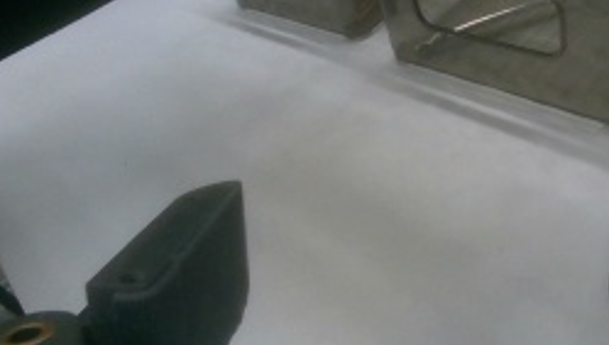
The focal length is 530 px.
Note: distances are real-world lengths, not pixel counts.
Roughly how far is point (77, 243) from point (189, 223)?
0.234 m

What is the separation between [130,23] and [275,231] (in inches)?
12.35

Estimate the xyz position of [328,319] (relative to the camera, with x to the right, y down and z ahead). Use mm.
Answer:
(10, 58, 209)

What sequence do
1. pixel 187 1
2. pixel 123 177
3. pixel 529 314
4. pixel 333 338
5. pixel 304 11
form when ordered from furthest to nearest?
pixel 187 1 > pixel 304 11 > pixel 123 177 > pixel 333 338 > pixel 529 314

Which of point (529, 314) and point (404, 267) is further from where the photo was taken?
point (404, 267)

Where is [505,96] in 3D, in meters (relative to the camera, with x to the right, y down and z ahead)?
(0.104, -0.039, 0.265)

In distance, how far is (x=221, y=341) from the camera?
0.091 metres

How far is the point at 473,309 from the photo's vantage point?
0.190m

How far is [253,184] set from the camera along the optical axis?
0.927 ft

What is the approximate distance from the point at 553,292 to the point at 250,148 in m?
0.180

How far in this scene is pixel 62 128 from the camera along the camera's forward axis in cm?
39.0

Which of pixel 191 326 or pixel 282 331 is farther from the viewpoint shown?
pixel 282 331

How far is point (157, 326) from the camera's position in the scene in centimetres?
7.0

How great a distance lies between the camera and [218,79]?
1.215 ft

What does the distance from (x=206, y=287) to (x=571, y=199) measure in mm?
176

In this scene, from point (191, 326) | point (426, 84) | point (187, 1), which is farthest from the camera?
point (187, 1)

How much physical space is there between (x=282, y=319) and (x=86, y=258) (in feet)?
0.399

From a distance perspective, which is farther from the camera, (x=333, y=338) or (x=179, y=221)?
(x=333, y=338)

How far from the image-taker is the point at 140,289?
0.227 feet

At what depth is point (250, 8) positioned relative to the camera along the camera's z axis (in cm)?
43.3

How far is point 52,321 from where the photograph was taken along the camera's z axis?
7.1 cm

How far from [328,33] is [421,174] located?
0.523 feet

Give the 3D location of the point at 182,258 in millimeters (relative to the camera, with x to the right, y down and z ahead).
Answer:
(-17, 12, 77)
